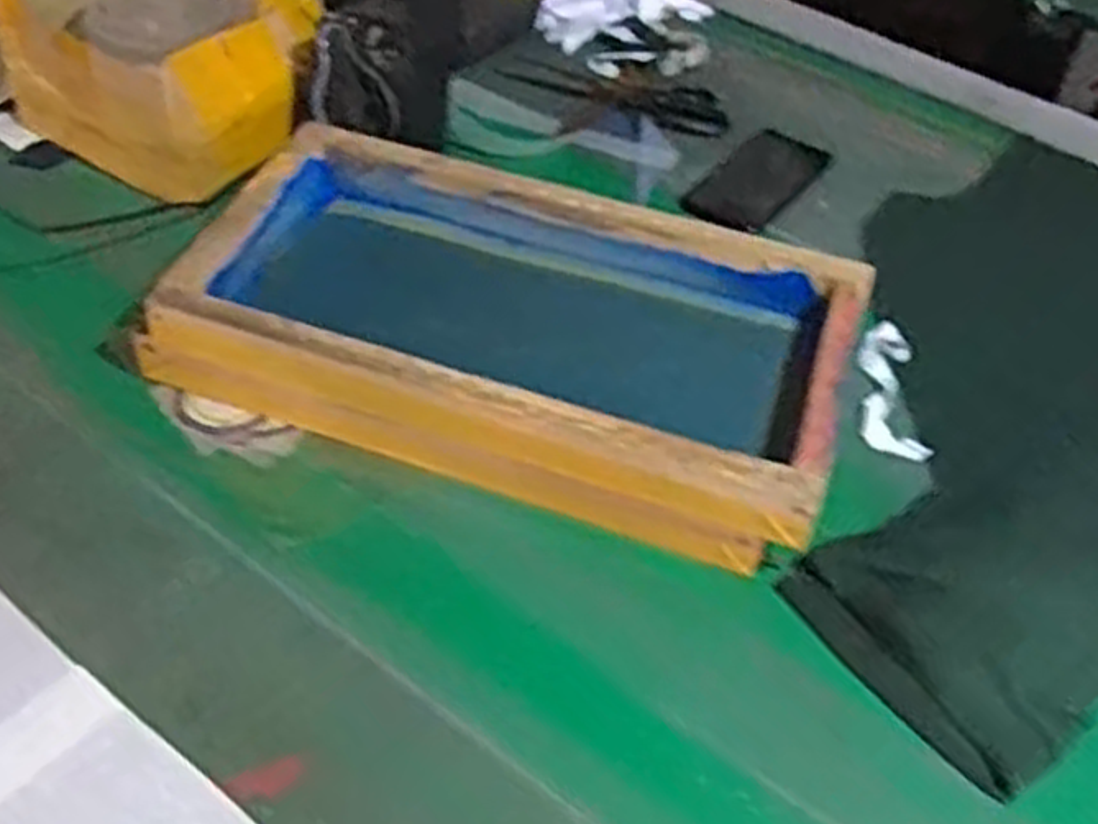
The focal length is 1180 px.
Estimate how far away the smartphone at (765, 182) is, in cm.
107.4
